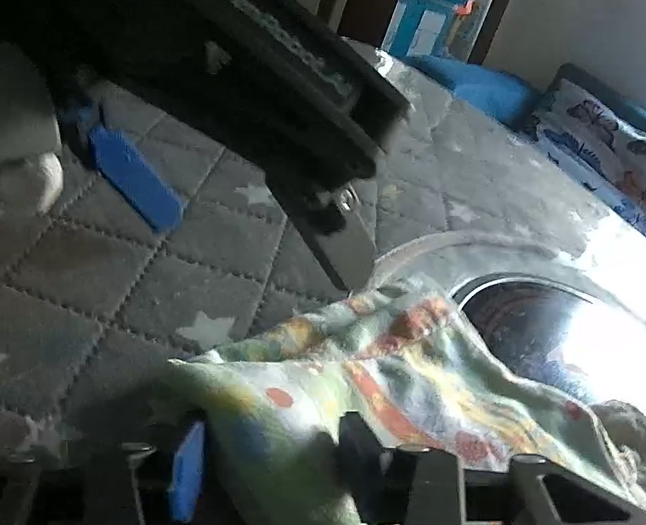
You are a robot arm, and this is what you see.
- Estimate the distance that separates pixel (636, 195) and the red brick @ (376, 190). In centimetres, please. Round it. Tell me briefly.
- This photo doesn't show any red brick.
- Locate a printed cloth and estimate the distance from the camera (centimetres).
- (416, 381), 21 centimeters
